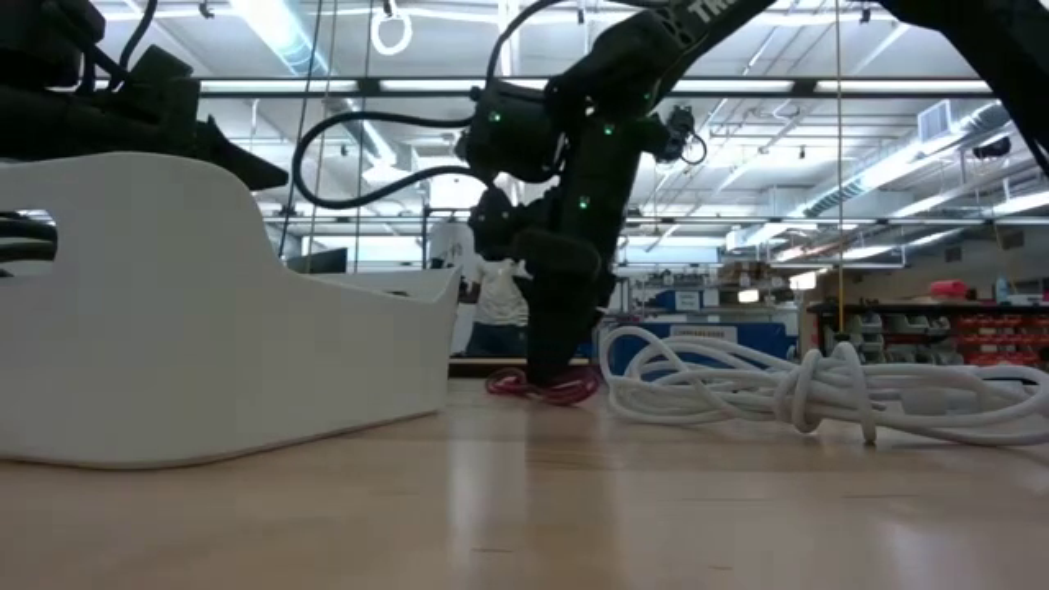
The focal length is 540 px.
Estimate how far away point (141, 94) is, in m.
0.426
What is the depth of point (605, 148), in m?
0.395
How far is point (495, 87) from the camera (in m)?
0.431
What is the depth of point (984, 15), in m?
0.389
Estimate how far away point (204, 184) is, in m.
0.442
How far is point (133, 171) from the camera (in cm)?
42.7
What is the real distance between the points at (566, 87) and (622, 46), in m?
0.049
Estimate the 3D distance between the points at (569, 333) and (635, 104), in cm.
19.1
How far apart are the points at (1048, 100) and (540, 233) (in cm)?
38.3
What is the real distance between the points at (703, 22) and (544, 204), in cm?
18.6
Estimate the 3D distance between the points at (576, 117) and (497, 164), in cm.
7.1
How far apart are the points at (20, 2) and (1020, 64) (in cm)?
72.5
